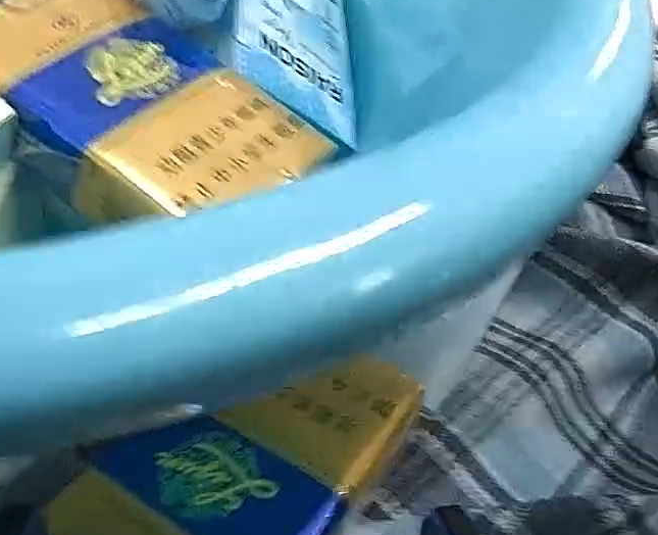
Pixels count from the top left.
Is it more than 10 cm from the camera to pixel (609, 230)? True or false?
=> true
What distance separates pixel (291, 480) from the camera?
=> That's 11.9 cm.
Camera-to-pixel (34, 183) range?
=> The camera is 11.3 cm from pixel (34, 183).
Is pixel (488, 437) set back farther from the camera than pixel (298, 508)? True or false?
=> true
I want to know how far pixel (10, 113) is from the camera.
=> The camera is 10.2 cm from pixel (10, 113).
From where this photo was taken, how far away is pixel (294, 405)?
=> That's 13.0 cm.
